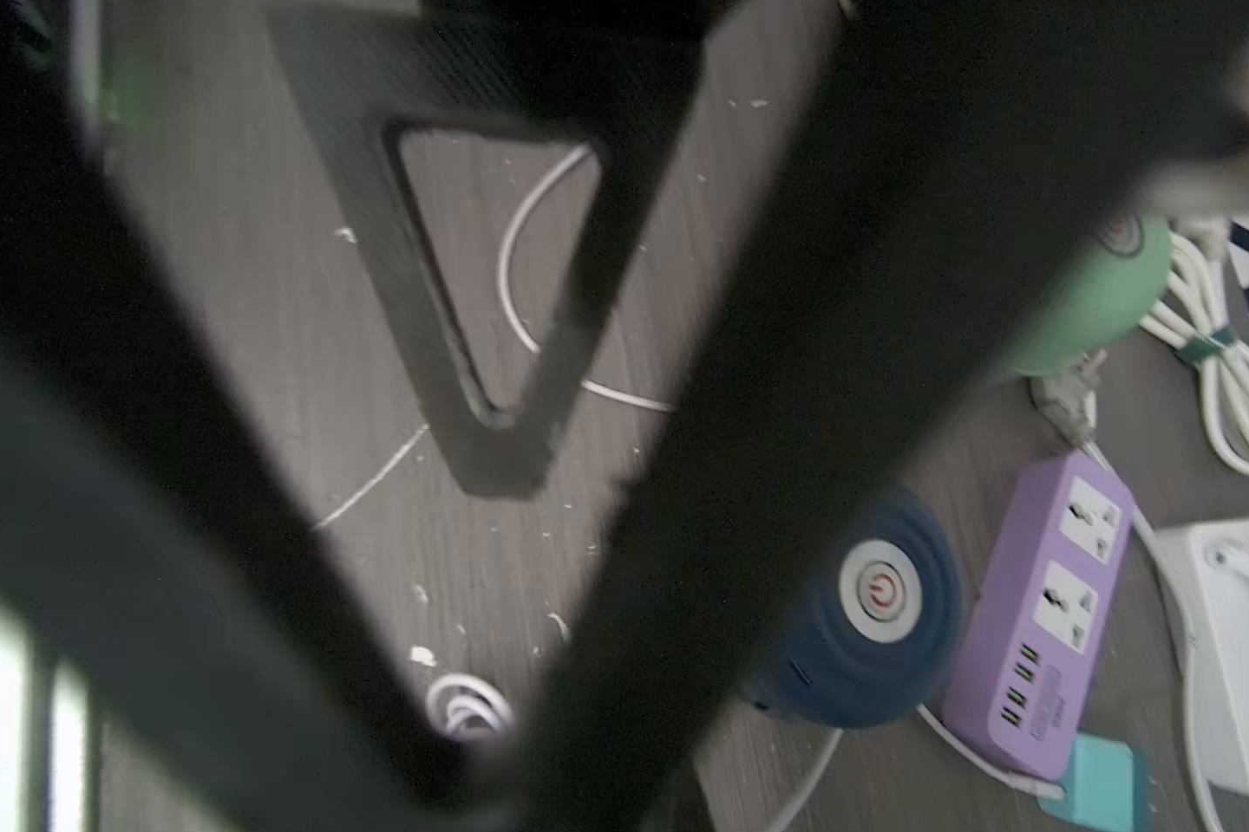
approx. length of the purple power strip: 16.0 centimeters
